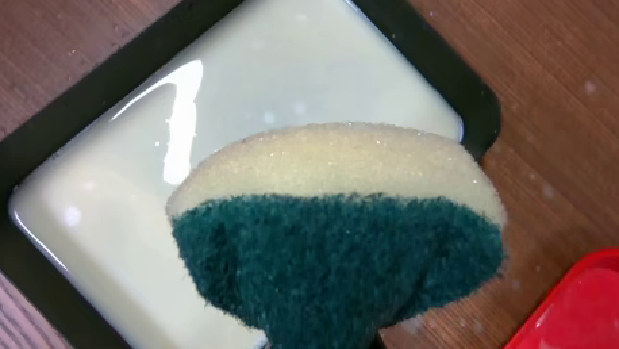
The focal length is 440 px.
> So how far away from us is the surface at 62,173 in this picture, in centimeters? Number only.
27.2
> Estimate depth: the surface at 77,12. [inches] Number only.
11.5
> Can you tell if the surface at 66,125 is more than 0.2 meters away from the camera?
yes
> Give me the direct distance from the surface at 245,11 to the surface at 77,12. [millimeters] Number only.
108
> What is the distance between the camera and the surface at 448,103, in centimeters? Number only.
30.2
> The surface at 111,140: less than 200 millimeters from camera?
no
